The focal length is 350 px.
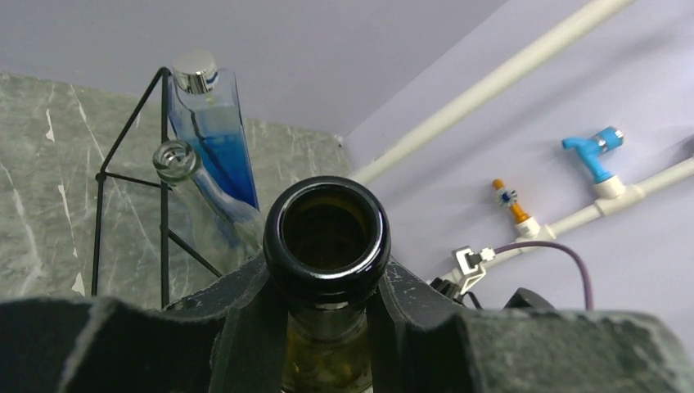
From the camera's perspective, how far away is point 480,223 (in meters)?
0.762

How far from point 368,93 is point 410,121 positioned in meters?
0.122

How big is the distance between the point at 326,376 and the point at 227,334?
0.266 feet

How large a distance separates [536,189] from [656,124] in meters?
0.211

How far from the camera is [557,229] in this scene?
0.659 m

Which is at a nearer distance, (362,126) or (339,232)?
(339,232)

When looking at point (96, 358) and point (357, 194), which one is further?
point (357, 194)

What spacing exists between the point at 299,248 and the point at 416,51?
0.745 m

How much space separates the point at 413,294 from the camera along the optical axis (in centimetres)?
8.3

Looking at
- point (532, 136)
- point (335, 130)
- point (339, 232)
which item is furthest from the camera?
point (335, 130)

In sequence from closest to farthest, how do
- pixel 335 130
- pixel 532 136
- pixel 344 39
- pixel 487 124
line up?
pixel 344 39 → pixel 532 136 → pixel 487 124 → pixel 335 130

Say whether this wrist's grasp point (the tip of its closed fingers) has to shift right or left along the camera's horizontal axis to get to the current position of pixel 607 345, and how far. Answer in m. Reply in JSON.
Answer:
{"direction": "right", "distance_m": 0.030}

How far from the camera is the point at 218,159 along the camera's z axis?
35.6cm

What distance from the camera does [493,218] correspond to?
0.745 metres

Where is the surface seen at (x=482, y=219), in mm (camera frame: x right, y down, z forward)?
(294, 45, 760)

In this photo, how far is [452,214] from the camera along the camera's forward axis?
2.616ft

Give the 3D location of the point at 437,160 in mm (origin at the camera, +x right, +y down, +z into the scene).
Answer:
(211, -88, 819)

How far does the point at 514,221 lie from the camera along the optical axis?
0.719 m

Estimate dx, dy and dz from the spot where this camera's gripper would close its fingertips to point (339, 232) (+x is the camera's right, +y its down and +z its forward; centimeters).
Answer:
(0.4, -0.7, -3.7)

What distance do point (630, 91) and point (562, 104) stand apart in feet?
0.335

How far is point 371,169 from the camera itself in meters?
0.450

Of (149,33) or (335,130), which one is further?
(335,130)

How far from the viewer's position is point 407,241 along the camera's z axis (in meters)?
0.868

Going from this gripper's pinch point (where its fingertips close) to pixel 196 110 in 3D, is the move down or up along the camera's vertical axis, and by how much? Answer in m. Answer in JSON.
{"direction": "up", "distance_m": 0.093}

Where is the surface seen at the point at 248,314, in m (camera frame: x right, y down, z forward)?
(-0.021, 0.025, 0.075)

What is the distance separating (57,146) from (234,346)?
0.498 meters

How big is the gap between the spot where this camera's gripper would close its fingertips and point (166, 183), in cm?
17.8
